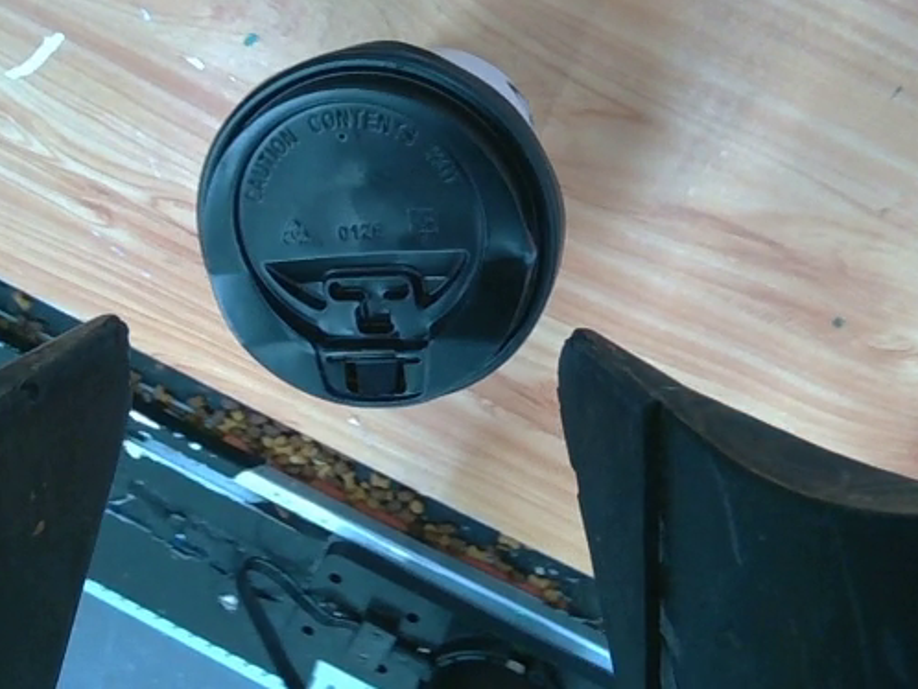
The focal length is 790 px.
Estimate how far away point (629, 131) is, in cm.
27.4
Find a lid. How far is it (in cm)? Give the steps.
Location: (378, 192)
Edges: (325, 55), (438, 394)
Apparent size = sqrt((438 - 325)^2 + (394 - 55)^2) = 357 px
True size: about 8.4 cm
Depth = focal length * true size / apparent size = 790 * 8.4 / 357 = 18.6 cm
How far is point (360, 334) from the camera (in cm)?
19.2
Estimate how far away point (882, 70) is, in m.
0.25
